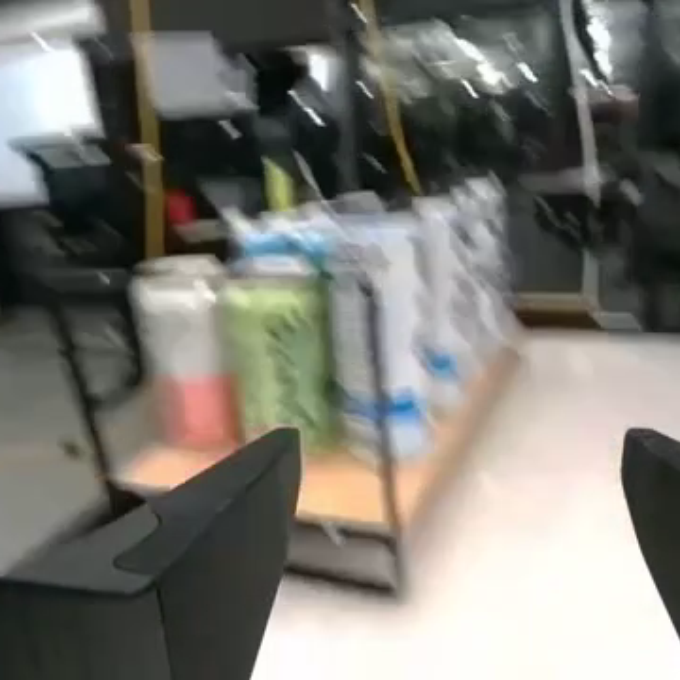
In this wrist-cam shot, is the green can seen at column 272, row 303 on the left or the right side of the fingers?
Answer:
left
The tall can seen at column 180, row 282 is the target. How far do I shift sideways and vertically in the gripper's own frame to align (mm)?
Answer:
left 151 / down 38
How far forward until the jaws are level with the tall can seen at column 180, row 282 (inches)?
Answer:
10.9
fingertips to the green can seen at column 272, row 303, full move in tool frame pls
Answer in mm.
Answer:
left 89 / down 46 / forward 259
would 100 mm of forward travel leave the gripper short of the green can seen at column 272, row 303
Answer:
Yes
